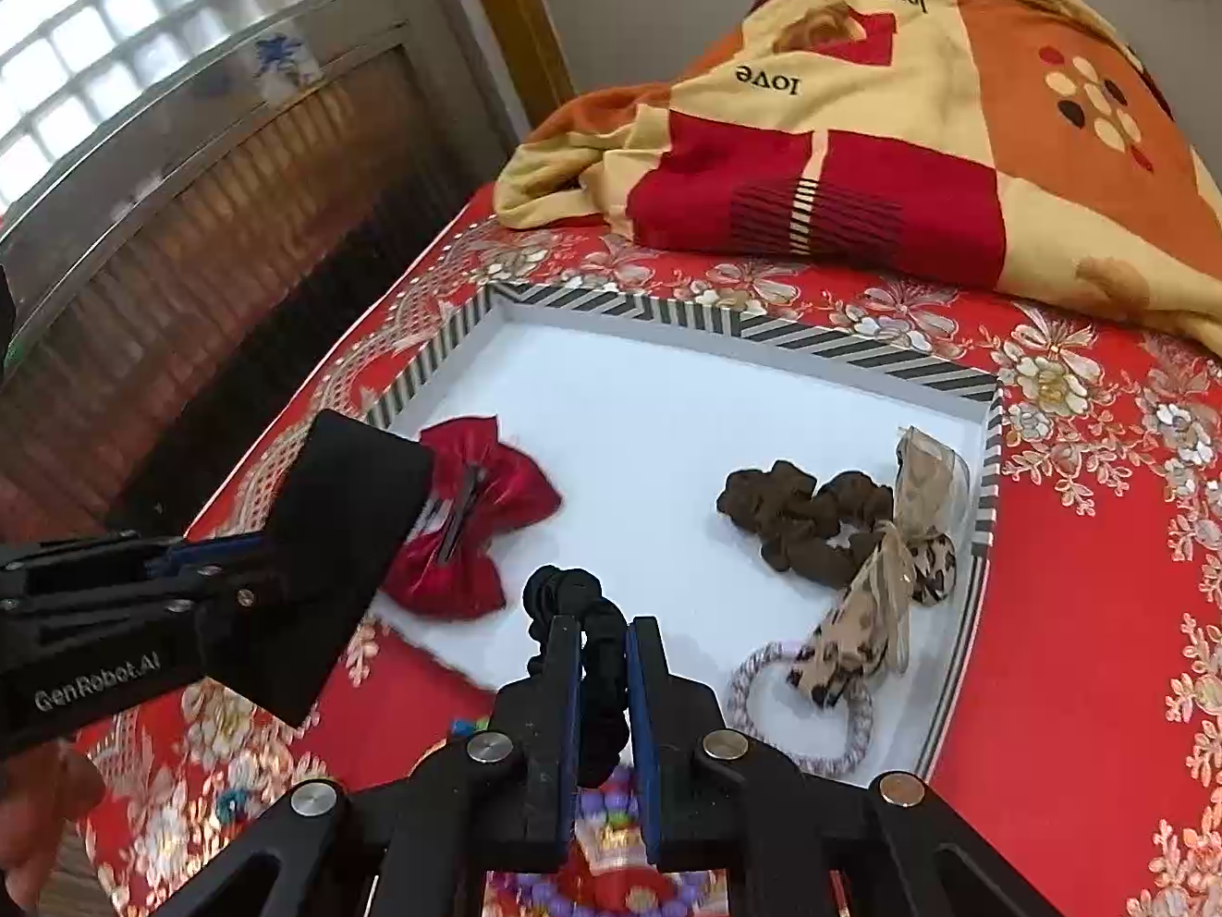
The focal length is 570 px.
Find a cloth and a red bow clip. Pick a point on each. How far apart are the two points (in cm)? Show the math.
Cloth: pixel (932, 111), depth ≈ 29.9 cm
Red bow clip: pixel (490, 486), depth ≈ 28.4 cm
Offset across the image ≈ 41.5 cm
Depth offset = 29.9 - 28.4 = 1.5 cm
Straight-line distance = √(offset across the image² + depth offset²) = √(41.5² + 1.5²) = 41.5 cm
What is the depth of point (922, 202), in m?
0.293
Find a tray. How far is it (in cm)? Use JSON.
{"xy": [633, 398], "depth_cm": 32.4}
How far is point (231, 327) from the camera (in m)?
0.472
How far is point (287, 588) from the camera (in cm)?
16.0
